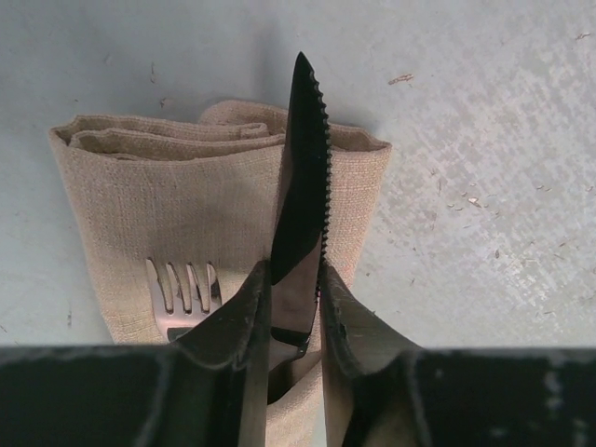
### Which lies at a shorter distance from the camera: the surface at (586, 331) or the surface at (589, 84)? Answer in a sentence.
Between the surface at (586, 331) and the surface at (589, 84), the one closer to the camera is the surface at (589, 84).

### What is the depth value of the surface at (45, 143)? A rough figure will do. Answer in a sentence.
The picture puts the surface at (45, 143) at a depth of 137 mm.

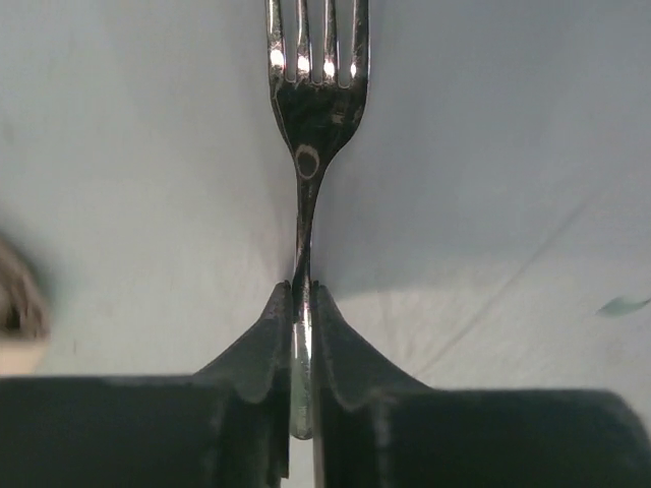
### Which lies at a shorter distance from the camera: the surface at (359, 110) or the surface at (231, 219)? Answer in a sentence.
Between the surface at (359, 110) and the surface at (231, 219), the one closer to the camera is the surface at (359, 110).

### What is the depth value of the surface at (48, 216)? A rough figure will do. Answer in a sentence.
The picture puts the surface at (48, 216) at a depth of 161 mm.

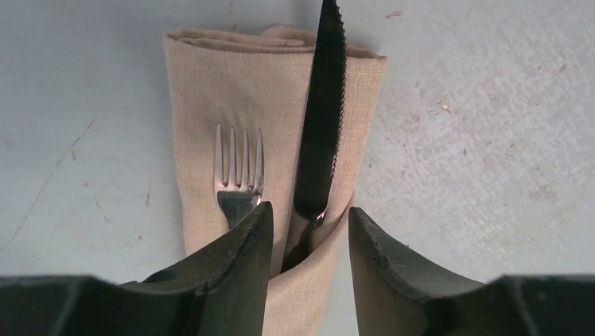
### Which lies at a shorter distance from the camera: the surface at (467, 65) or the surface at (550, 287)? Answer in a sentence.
Between the surface at (467, 65) and the surface at (550, 287), the one closer to the camera is the surface at (550, 287).

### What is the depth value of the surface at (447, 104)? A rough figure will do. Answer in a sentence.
The picture puts the surface at (447, 104) at a depth of 177 mm.

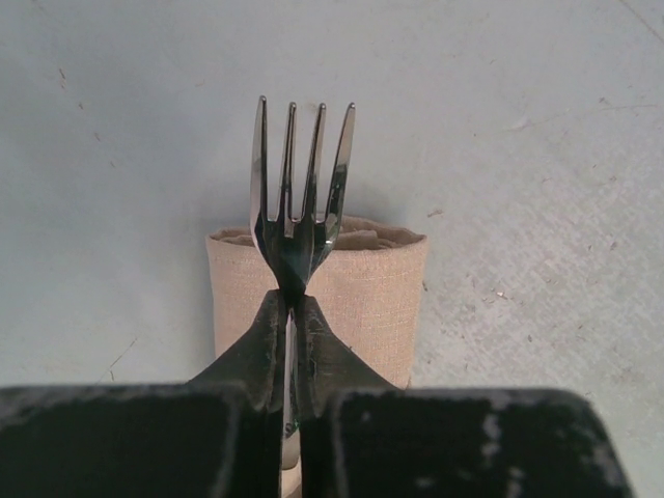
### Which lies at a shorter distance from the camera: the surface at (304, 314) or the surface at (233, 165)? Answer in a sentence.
Between the surface at (304, 314) and the surface at (233, 165), the one closer to the camera is the surface at (304, 314).

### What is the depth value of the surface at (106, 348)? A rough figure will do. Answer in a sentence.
The picture puts the surface at (106, 348) at a depth of 235 mm.

